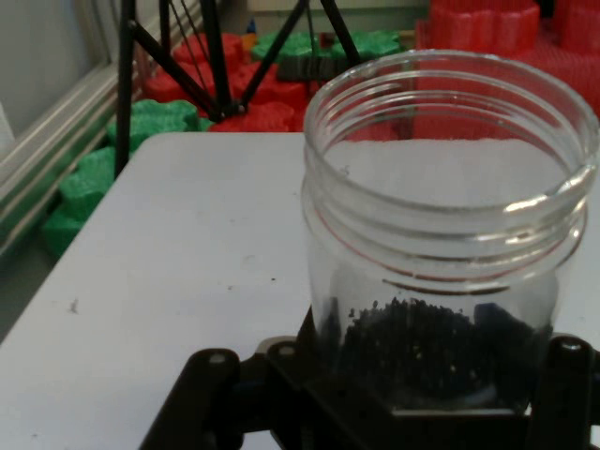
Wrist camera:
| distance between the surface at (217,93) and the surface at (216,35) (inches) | 3.4 |
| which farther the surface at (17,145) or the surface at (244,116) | surface at (244,116) |
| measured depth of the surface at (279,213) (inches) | 21.8 |
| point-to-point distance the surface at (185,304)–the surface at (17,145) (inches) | 16.5 |
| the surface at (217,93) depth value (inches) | 32.7 |
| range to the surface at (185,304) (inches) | 18.0 |
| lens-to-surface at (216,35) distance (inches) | 30.4 |
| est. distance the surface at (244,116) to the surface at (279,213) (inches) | 13.1 |
